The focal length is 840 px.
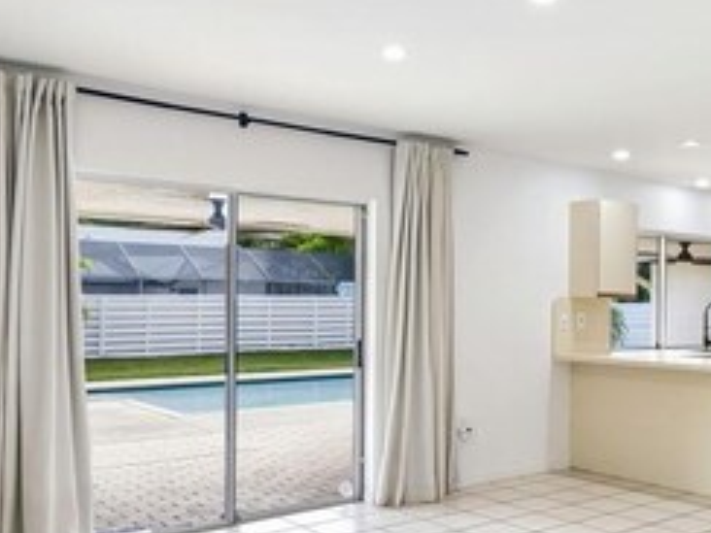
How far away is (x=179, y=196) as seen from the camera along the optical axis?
17.6ft

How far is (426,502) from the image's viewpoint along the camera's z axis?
566 cm

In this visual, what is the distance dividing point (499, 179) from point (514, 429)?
1.94m

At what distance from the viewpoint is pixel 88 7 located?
3610mm

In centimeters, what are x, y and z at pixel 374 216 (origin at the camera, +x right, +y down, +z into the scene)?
(17, -33, 583)

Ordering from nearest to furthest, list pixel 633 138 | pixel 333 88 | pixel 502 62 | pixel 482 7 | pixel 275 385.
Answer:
pixel 482 7, pixel 502 62, pixel 333 88, pixel 633 138, pixel 275 385

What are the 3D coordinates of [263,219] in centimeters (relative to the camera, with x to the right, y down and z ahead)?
(-54, -29, 564)

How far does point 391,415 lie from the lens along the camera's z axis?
5.64 metres

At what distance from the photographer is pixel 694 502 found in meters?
5.41

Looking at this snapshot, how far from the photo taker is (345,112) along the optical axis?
17.4ft

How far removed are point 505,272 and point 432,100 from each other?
1.94 metres

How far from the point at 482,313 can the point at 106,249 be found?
2.59 metres

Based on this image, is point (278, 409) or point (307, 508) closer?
point (307, 508)

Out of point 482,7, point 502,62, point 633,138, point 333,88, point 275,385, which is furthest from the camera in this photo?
point 275,385

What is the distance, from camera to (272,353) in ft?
19.4

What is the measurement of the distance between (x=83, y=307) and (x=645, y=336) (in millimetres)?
5315

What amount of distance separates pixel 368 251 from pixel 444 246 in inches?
20.7

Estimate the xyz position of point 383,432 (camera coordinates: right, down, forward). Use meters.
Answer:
(0.22, 1.12, 5.66)

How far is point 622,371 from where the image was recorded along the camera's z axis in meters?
6.26

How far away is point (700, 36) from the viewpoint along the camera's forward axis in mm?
3451

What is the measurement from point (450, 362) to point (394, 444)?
0.68m

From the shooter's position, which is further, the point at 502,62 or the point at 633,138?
the point at 633,138

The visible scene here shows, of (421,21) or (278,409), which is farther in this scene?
(278,409)
